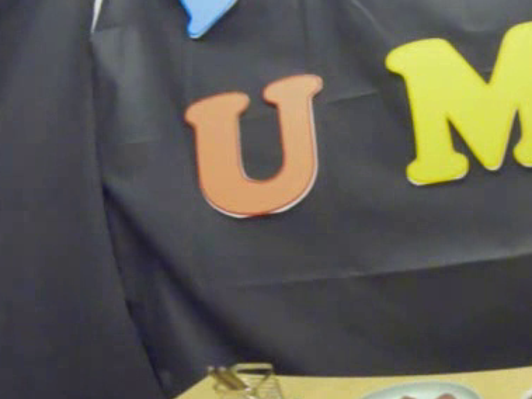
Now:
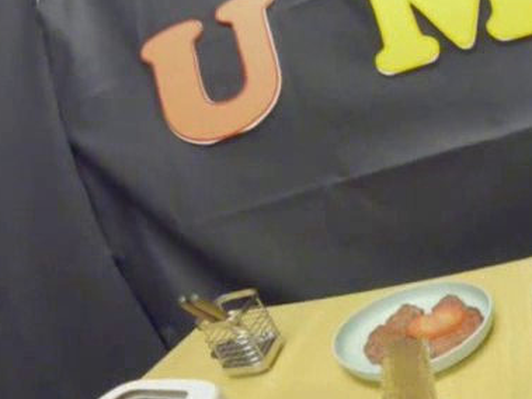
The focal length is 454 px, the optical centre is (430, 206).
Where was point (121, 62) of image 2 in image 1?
[165, 116]
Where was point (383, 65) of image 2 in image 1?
[414, 175]
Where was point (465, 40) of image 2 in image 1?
[492, 161]
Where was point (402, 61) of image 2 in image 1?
[431, 173]
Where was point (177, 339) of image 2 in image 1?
[178, 387]
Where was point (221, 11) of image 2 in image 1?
[268, 90]
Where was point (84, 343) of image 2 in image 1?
[84, 375]
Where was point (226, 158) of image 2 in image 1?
[253, 233]
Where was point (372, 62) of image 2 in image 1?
[404, 170]
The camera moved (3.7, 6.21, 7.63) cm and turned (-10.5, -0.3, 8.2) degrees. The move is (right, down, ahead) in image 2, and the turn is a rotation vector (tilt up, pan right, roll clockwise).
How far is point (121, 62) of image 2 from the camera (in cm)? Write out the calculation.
Match in image 1: (165, 116)
Lens distortion: too large to triangulate
Depth: about 79.4 cm
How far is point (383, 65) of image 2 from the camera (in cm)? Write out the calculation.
Match in image 1: (414, 175)
Lens distortion: too large to triangulate
Depth: about 76.9 cm
